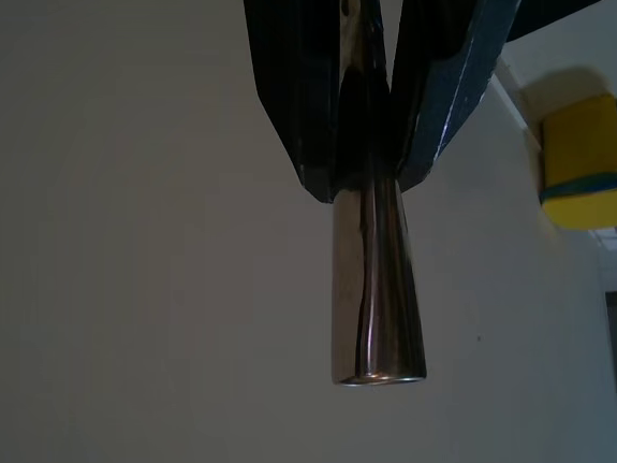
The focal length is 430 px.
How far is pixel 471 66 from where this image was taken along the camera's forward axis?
64 mm

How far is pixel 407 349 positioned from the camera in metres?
0.070

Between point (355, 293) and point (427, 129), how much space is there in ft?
0.102

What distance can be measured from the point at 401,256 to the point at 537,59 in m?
0.994

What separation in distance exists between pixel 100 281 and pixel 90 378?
0.055 m

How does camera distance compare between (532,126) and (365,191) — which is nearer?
(365,191)

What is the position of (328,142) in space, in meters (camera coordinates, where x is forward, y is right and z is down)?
(0.074, 0.004, -0.015)

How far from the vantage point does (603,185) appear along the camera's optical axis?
0.853 m

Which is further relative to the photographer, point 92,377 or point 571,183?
point 571,183

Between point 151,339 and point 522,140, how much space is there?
2.993 ft

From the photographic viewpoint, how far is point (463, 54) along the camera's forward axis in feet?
0.205

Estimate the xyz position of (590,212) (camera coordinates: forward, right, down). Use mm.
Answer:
(923, 629, -43)

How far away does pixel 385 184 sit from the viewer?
0.261 ft

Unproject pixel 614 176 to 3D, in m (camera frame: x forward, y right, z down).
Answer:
(0.846, 0.625, -0.112)

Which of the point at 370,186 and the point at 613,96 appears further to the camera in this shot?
the point at 613,96

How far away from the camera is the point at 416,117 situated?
2.83 inches

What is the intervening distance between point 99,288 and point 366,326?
224 mm

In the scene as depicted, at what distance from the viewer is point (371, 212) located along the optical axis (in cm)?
7.7

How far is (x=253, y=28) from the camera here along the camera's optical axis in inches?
2.60

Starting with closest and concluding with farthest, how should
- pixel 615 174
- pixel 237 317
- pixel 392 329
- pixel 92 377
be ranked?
pixel 392 329, pixel 92 377, pixel 237 317, pixel 615 174

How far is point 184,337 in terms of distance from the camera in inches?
11.06

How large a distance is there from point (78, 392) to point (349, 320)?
0.714 feet

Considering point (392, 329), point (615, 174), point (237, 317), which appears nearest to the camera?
point (392, 329)
